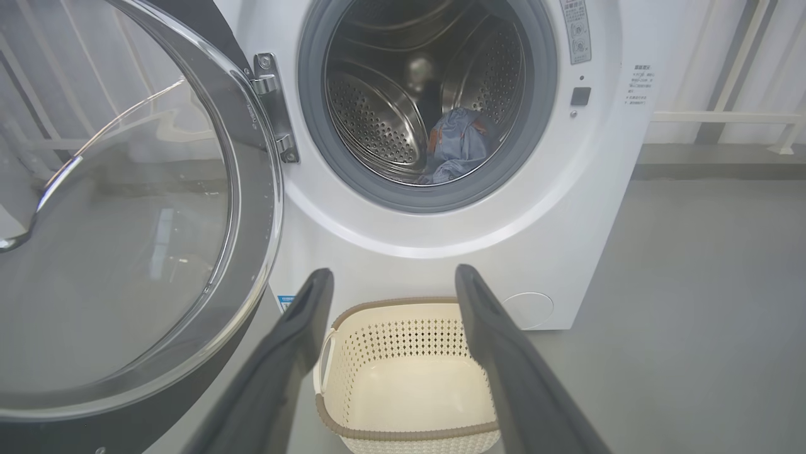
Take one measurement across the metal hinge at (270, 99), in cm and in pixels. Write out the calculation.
True span ≈ 13.4 cm
Opposite edges: (259, 54), (285, 162)
Apparent span = √((285 − 259)² + (162 − 54)²) = 111 px
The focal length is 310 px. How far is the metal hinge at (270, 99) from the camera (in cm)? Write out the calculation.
Depth = focal length × true span / apparent span = 310 × 13.4 / 111 = 37.4 cm
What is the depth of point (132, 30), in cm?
19.5
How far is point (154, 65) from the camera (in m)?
0.215
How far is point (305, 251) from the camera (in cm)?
49.1
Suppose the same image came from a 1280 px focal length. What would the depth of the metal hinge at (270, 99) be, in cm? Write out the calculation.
Depth = focal length × true span / apparent span = 1280 × 13.4 / 111 = 154.5 cm
